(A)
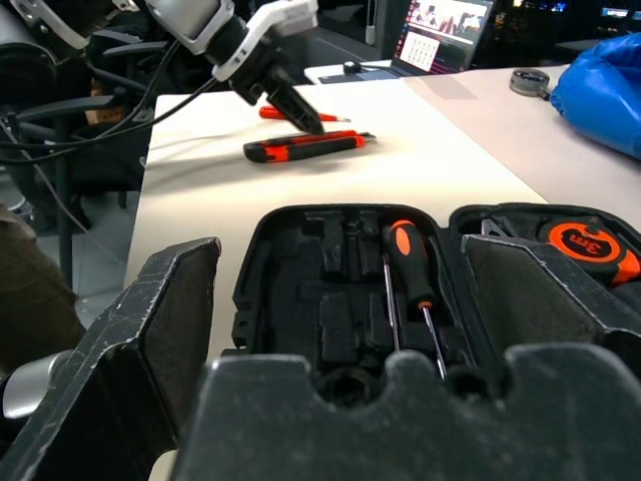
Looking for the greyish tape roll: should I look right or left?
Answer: right
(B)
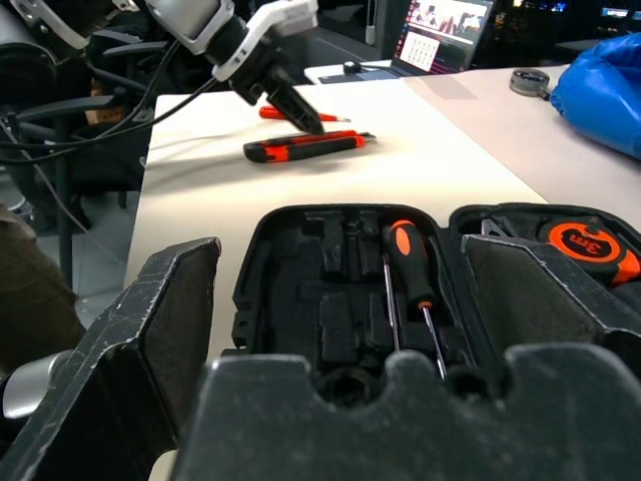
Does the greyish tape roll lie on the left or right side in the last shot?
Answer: right
